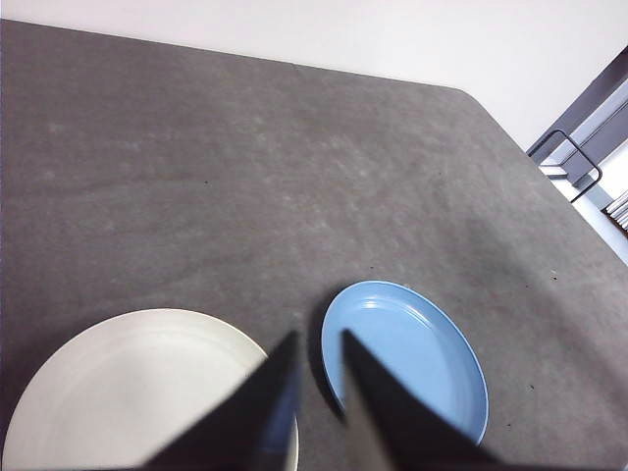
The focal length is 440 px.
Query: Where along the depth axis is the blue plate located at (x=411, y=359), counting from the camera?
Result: The depth of the blue plate located at (x=411, y=359) is 49.6 cm.
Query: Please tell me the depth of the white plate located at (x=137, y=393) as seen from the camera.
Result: From the lens, the white plate located at (x=137, y=393) is about 35.3 cm away.
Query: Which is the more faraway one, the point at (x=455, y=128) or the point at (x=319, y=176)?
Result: When the point at (x=455, y=128) and the point at (x=319, y=176) are compared by camera distance, the farther is the point at (x=455, y=128).
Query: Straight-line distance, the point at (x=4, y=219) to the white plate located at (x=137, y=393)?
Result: The actual distance between the point at (x=4, y=219) and the white plate located at (x=137, y=393) is close to 19.8 cm.
